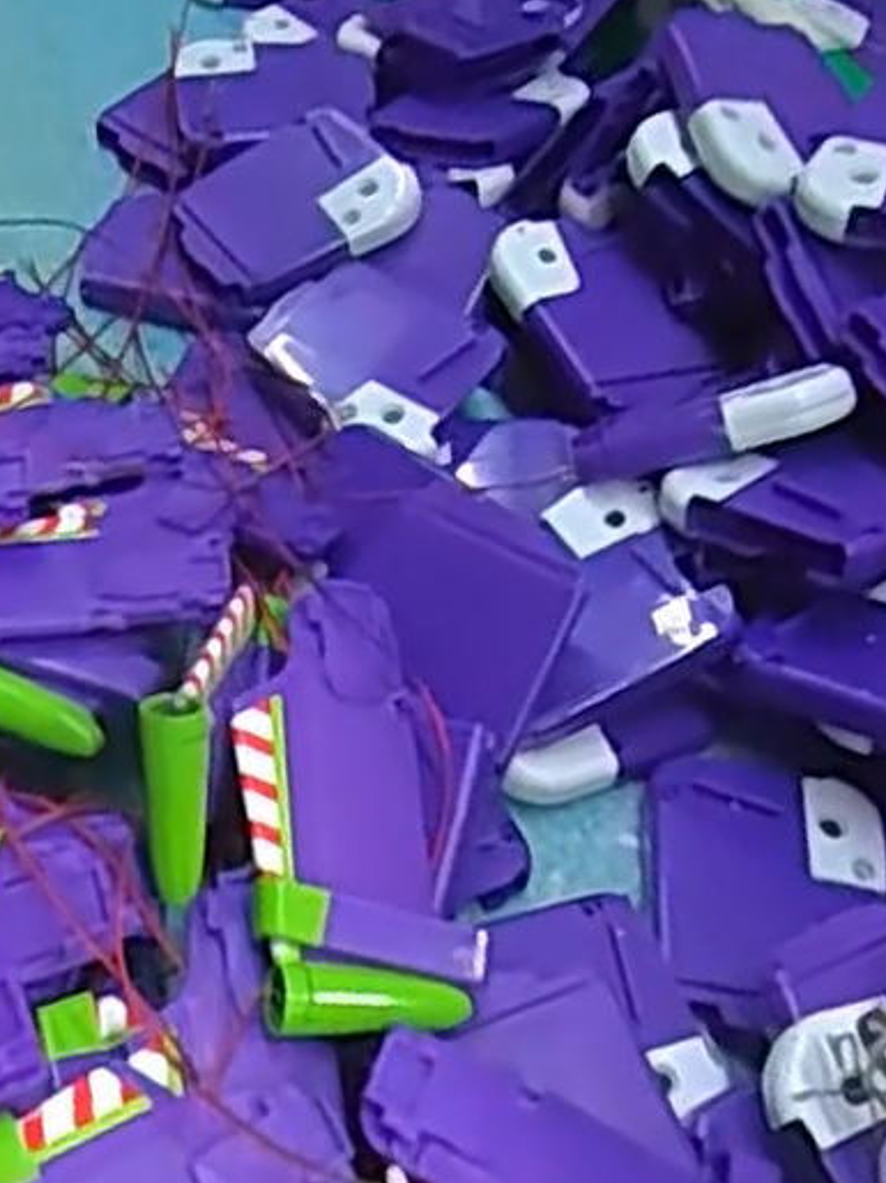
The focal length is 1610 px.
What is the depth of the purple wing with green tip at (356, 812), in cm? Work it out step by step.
Opposite edges: (336, 583), (376, 1032)
Physical size: about 8.6 cm
Apparent size = sqrt((376 - 336)^2 + (1032 - 583)^2) = 451 px
Distance from the camera = focal length * physical size / apparent size = 1610 * 8.6 / 451 = 30.7 cm
